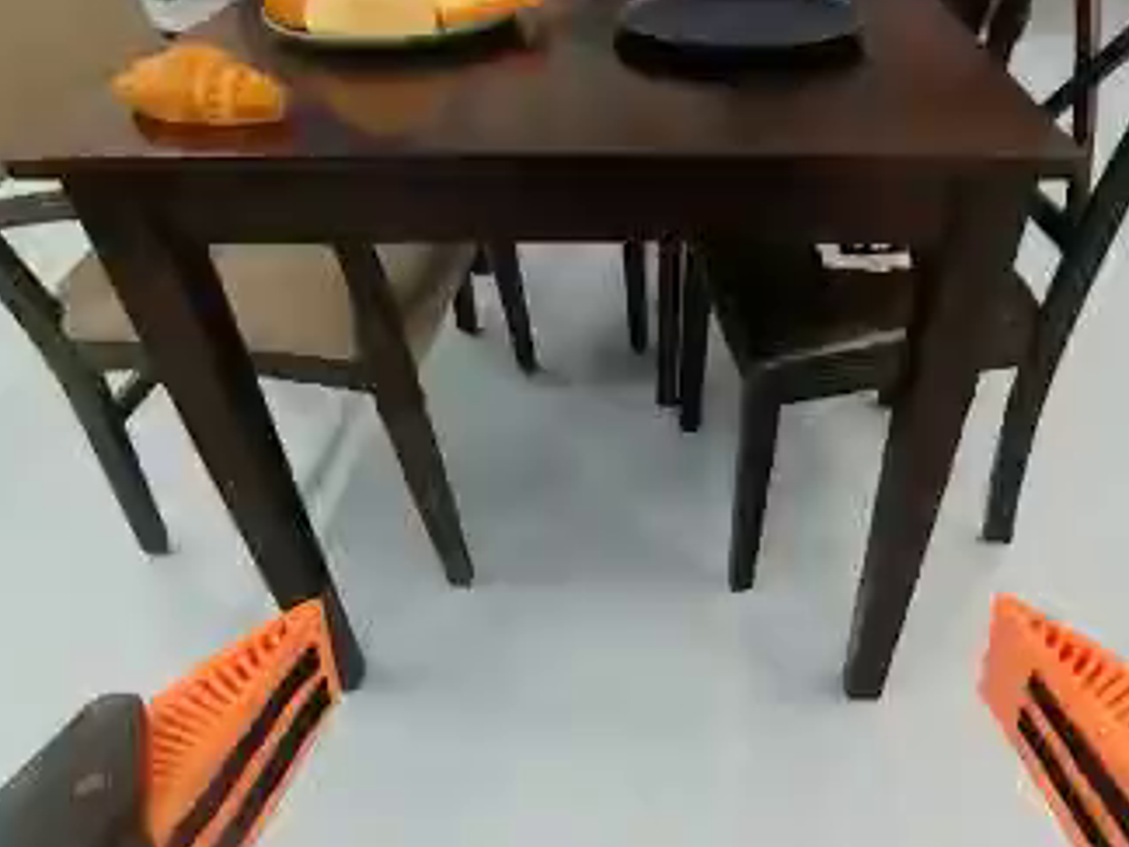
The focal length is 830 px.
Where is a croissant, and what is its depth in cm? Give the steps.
Location: (207, 92)
Edges: (113, 83), (280, 83)
Span in pixels = 280 − 113 = 167 px
Actual span ≈ 12.9 cm
Distance from the camera = focal length × actual span ÷ span in pixels = 830 × 12.9 ÷ 167 = 64.1 cm
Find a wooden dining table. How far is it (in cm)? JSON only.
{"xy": [555, 203], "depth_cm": 62.5}
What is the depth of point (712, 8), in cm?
87.8
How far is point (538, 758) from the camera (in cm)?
101.5
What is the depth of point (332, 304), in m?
0.98
